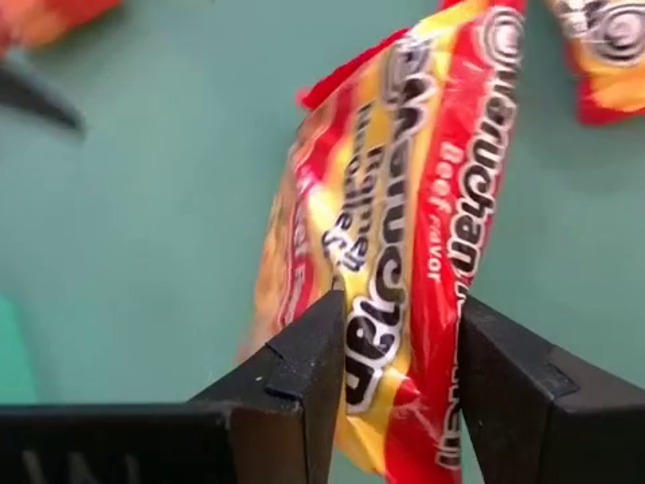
1. does point <18, 340> exceed 400 mm in distance from the camera
No
2. Say how far the beef-flavor packet at <393, 242> is from point <336, 118>.
About 57 mm.
3. From the camera's point of view, is point <323, 45> or the beef-flavor packet at <393, 242> farther away?
Point <323, 45> sits farther back.
4. how far apart point <18, 340> and point <323, 45>
roughly 233 mm
5. How far does point <597, 39> lie from the point of view of this shot?
It's roughly 138 mm from the lens.
6. Estimate depth: point <622, 43>.
I'd say 134 mm.
7. Report the depth value at point <496, 280>.
Close to 161 mm.
8. What's the depth of point <398, 323> in this frame?
Estimated at 94 mm.
